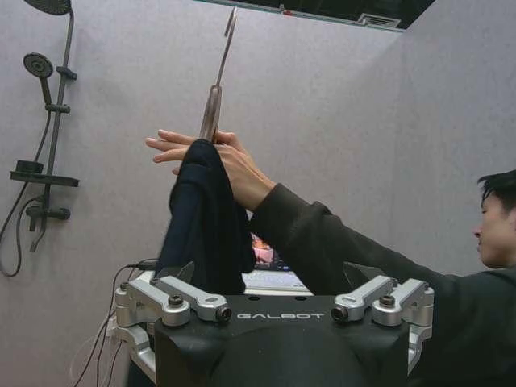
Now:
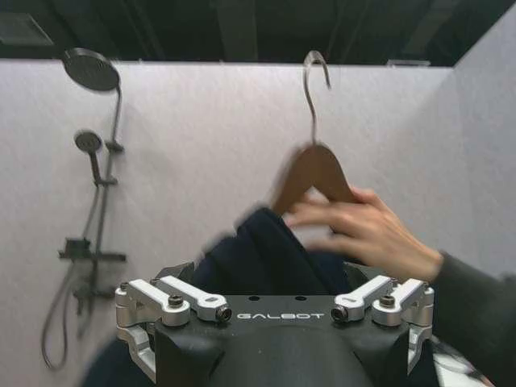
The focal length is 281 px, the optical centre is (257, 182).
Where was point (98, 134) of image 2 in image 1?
[49, 58]
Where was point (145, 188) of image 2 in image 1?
[98, 118]
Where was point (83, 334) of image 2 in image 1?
[36, 246]
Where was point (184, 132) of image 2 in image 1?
[139, 66]
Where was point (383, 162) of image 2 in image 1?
[324, 116]
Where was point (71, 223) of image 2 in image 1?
[22, 146]
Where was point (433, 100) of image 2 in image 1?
[379, 63]
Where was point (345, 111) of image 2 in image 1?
[298, 63]
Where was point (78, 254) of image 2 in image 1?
[30, 176]
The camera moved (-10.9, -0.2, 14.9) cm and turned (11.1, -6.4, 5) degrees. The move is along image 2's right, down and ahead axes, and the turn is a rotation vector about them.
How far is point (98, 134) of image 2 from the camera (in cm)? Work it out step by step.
Same point in image 1: (49, 58)
Lens distortion: too large to triangulate
Estimated depth: about 142.8 cm
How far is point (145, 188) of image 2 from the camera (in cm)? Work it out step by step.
Same point in image 1: (98, 118)
Lens distortion: small
Corrected for the turn = (98, 118) rotated by (-11.1, 6.4, -5) degrees = (137, 187)
Parallax in x = 137 - 145 = -8 px, too small to triangulate
Estimated depth: about 136.9 cm
